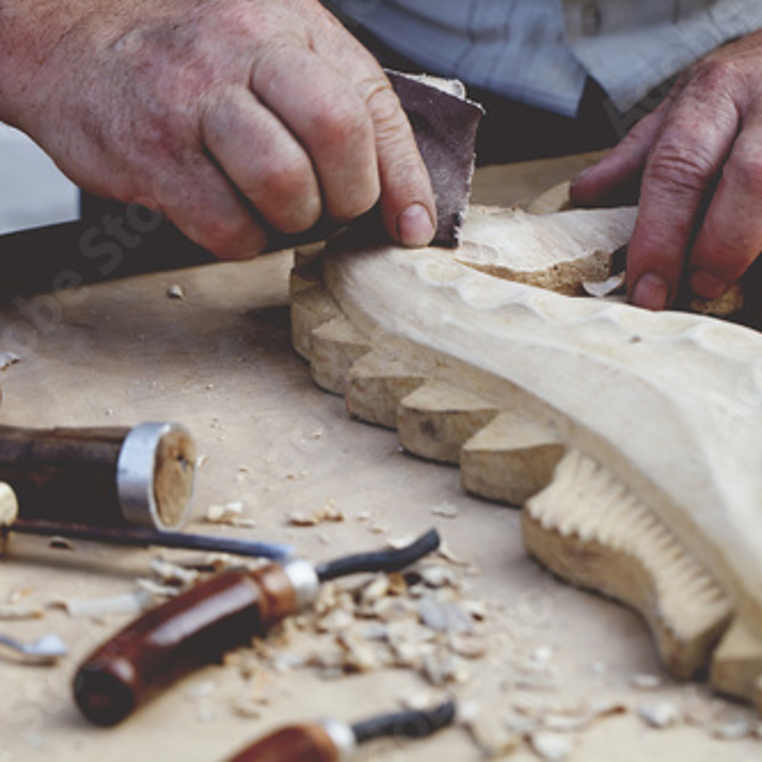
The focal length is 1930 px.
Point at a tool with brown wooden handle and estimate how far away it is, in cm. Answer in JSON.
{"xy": [211, 628], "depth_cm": 61.8}
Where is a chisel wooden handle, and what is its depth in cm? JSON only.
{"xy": [85, 470], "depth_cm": 68.4}
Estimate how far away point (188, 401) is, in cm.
82.1
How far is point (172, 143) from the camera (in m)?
0.81
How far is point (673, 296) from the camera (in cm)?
85.5
